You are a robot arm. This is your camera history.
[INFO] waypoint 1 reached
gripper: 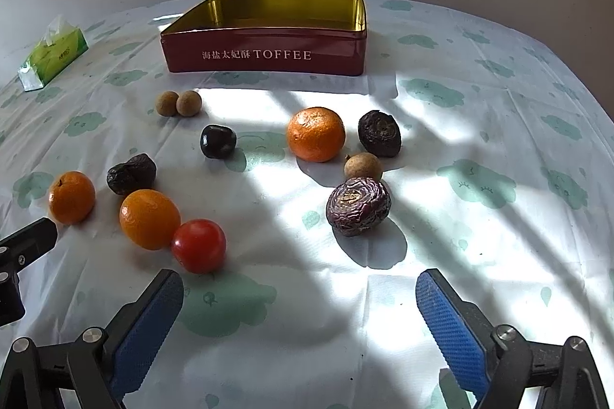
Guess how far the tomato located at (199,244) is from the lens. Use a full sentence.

The camera sees the tomato located at (199,244) at a depth of 0.147 meters.

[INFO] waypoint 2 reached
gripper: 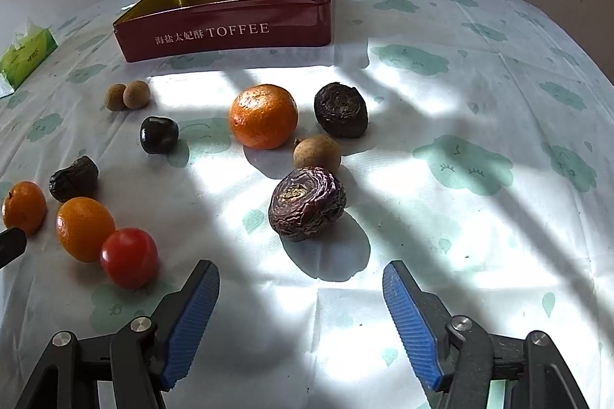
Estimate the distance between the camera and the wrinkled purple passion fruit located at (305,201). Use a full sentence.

The scene depth at the wrinkled purple passion fruit located at (305,201) is 0.128 meters.

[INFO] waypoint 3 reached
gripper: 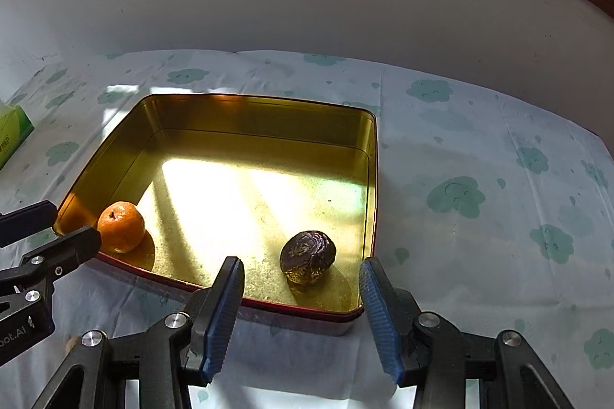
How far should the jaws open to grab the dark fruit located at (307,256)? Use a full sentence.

The estimated width of the dark fruit located at (307,256) is 0.038 meters.

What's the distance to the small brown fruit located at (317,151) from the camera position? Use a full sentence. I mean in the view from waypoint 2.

Along the camera's viewing axis, the small brown fruit located at (317,151) is 0.150 meters out.

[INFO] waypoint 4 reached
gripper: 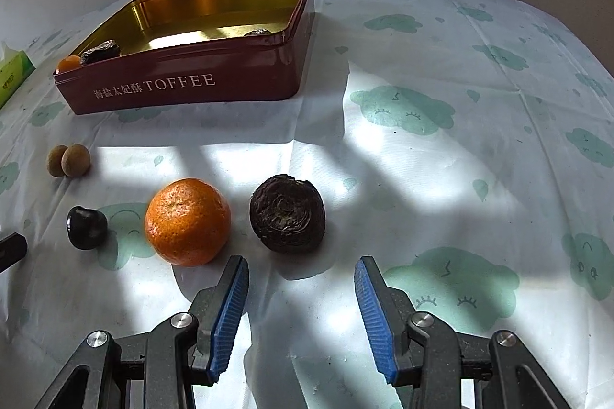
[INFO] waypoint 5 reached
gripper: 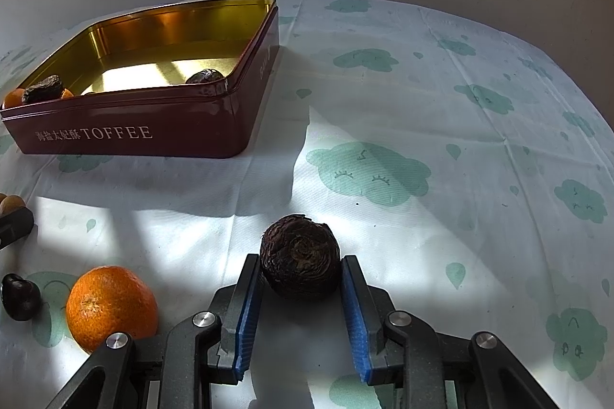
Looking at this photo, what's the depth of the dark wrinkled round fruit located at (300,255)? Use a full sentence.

The z-distance from the camera to the dark wrinkled round fruit located at (300,255) is 0.111 meters.

